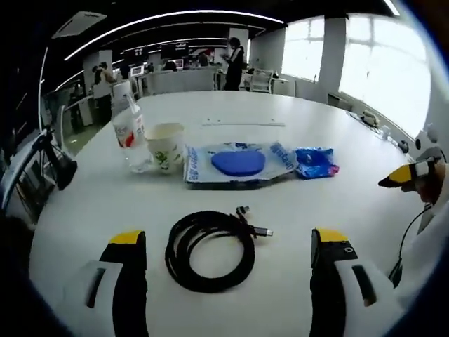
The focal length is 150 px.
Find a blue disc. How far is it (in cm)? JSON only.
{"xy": [235, 162], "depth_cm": 28.2}
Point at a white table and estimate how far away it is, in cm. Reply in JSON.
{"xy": [295, 211], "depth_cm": 21.3}
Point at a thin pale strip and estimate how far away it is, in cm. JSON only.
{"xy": [242, 123], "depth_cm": 46.5}
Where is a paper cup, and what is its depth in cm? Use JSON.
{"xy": [165, 146], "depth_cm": 21.9}
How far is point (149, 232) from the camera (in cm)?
17.1
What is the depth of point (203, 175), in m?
0.25
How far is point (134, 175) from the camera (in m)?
0.25
